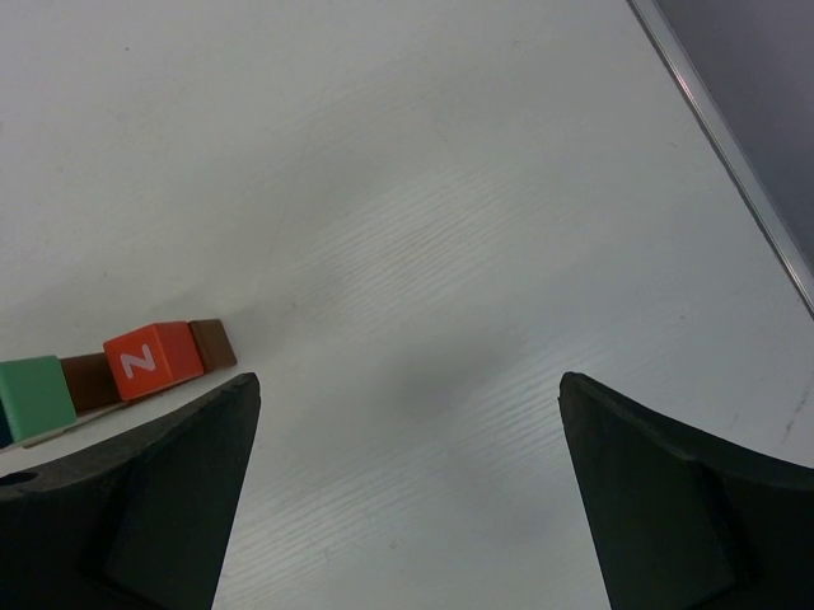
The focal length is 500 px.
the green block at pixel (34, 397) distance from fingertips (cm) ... 16
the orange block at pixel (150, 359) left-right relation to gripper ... left
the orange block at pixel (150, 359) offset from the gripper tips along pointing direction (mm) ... 50
